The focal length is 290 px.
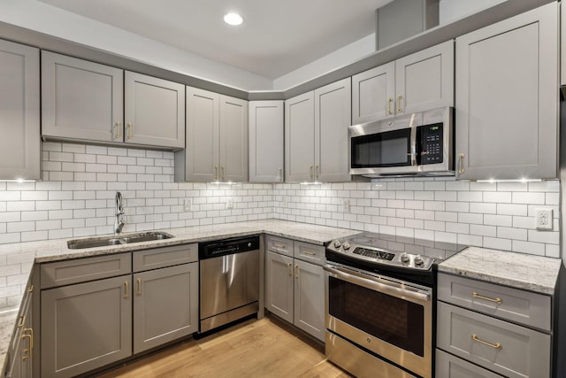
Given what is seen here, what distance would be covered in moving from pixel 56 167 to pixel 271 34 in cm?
217

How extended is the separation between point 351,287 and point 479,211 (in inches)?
41.6

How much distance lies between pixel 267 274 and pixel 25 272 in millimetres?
1858

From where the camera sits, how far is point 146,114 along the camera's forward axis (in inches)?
99.0

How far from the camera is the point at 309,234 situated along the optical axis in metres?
2.64

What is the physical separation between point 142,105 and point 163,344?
6.57 feet

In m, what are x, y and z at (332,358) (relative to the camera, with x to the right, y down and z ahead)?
(0.38, 1.30, 2.23)

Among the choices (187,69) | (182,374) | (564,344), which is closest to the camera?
(564,344)

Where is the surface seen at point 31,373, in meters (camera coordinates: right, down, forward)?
(-1.44, 1.05, 1.67)

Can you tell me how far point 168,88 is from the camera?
8.64 ft

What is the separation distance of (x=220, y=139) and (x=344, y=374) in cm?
232

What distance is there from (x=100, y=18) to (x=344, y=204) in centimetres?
275

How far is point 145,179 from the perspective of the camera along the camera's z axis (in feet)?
9.21

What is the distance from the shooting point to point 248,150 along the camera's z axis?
3.20 m

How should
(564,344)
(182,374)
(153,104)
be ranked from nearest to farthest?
1. (564,344)
2. (182,374)
3. (153,104)

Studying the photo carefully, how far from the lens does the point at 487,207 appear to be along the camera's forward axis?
203 cm

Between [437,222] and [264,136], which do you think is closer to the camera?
[437,222]

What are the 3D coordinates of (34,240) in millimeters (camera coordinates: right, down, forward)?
(-1942, 402, 2277)

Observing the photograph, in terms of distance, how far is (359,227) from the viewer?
282 cm

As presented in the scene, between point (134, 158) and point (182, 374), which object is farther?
point (134, 158)

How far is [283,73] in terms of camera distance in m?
3.65

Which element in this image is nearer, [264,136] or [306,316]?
[306,316]

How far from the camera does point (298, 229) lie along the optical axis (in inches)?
114
